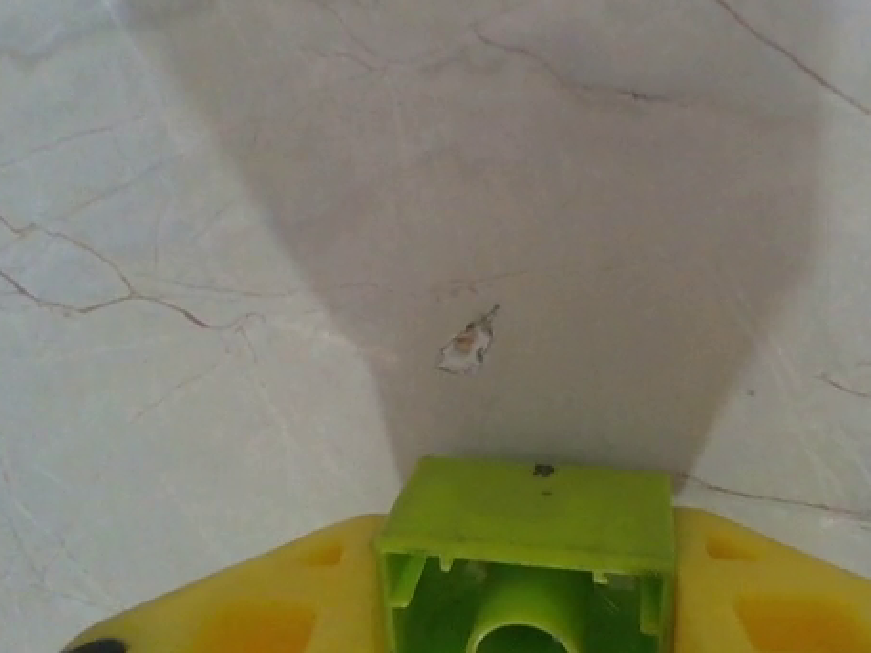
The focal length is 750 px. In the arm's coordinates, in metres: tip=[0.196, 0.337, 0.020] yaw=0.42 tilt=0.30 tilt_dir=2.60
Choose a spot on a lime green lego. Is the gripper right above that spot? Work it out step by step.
Lime green lego: at (528, 575)
Going straight down, the gripper lands at: (524, 556)
Gap right in the image ≈ 0.002 m
Gap up in the image ≈ 0.004 m
Image right, in the arm's axes = (cos(yaw), sin(yaw)) = (cos(0.42), sin(0.42)) = (0.913, 0.408)
Image up, in the arm's axes = (-sin(yaw), cos(yaw)) = (-0.408, 0.913)
Move = gap right · image right + gap up · image up = 0.002 · (0.913, 0.408) + 0.004 · (-0.408, 0.913) = (0.000, 0.004) m
Target = tip + move = (0.196, 0.337) + (0.000, 0.004) = (0.196, 0.341) m
Length of the move = √(0.000² + 0.004²) = 0.004 m
Lined up (within 0.02 m)? 0.004 < 0.02, so yes
